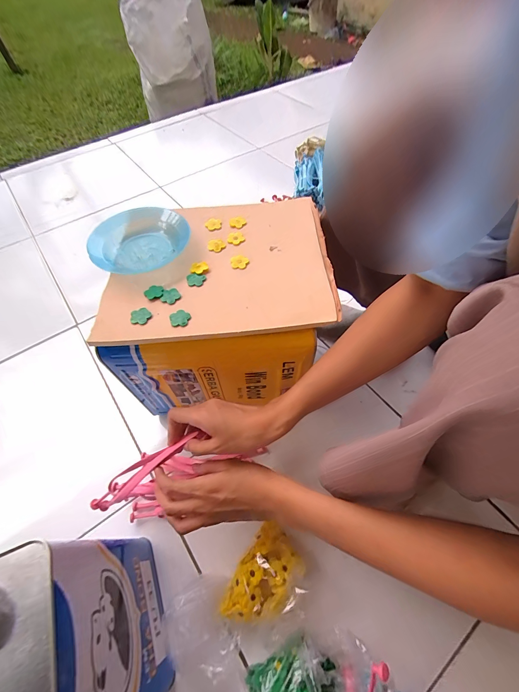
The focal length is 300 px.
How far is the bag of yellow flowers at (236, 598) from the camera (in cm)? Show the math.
Endpoints: (274, 524), (180, 691)
True size: about 24.1 cm
Apparent size = sqrt((274 - 180)^2 + (691 - 524)^2) = 192 px
Distance = focal length * true size / apparent size = 300 * 24.1 / 192 = 37.7 cm
